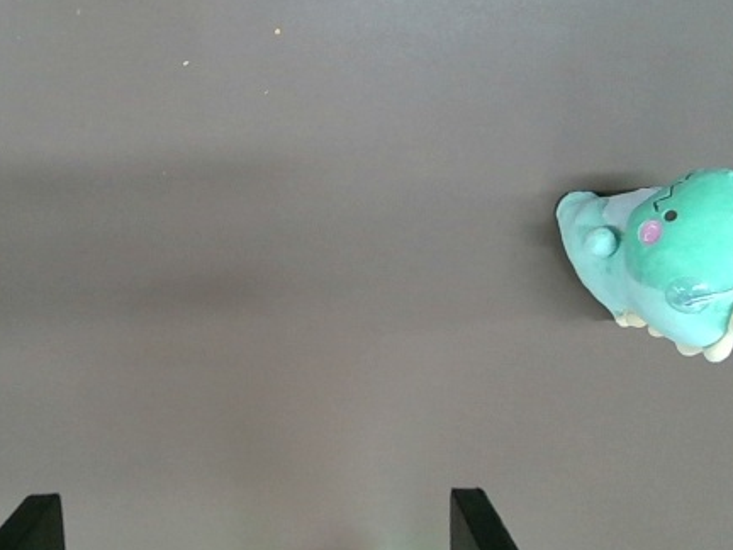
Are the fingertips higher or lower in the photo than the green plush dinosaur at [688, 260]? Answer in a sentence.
In the photo, the fingertips appear lower than the green plush dinosaur at [688, 260].
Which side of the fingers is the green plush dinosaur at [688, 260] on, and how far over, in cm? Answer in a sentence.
Lining my fingers up with the green plush dinosaur at [688, 260] takes a sideways move of 27.1cm to the right.
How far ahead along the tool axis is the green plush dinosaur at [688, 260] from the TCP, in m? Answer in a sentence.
The approach depth from the fingertips to the green plush dinosaur at [688, 260] is about 0.273m.
